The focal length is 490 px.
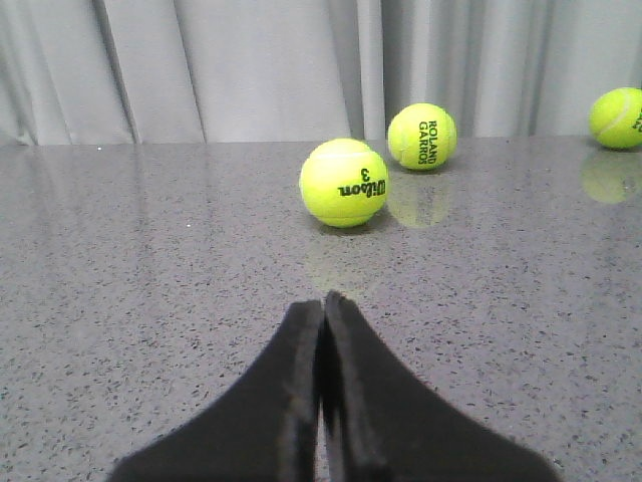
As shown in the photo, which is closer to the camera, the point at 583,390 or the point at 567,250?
the point at 583,390

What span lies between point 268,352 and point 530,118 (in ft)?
2.045

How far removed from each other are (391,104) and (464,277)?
383 mm

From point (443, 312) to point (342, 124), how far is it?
1.333ft

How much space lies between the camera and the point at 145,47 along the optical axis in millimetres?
611

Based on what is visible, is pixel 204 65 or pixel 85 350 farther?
pixel 204 65

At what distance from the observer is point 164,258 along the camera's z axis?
1.161 feet

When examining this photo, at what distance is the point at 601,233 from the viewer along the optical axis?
0.356 m

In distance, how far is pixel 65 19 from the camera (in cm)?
60.0

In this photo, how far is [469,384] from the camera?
221 mm

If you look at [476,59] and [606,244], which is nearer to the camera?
[606,244]

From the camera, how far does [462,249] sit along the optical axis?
0.344 metres

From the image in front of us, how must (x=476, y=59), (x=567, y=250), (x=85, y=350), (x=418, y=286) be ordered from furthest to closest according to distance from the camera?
(x=476, y=59) → (x=567, y=250) → (x=418, y=286) → (x=85, y=350)

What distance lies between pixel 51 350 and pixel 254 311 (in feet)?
0.349

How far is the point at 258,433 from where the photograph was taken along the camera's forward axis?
65mm

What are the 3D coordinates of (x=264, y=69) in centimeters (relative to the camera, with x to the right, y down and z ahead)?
(-7.2, -18.7, 62.0)

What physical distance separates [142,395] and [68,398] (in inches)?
1.34

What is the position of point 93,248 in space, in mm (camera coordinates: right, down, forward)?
(-173, 23, 376)

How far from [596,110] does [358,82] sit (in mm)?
274

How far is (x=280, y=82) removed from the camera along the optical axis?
0.623 metres

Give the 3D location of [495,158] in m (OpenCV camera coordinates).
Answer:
(0.189, -0.066, 0.538)

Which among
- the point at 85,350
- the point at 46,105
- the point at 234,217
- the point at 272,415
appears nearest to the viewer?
the point at 272,415

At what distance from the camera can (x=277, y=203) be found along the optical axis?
1.454 ft
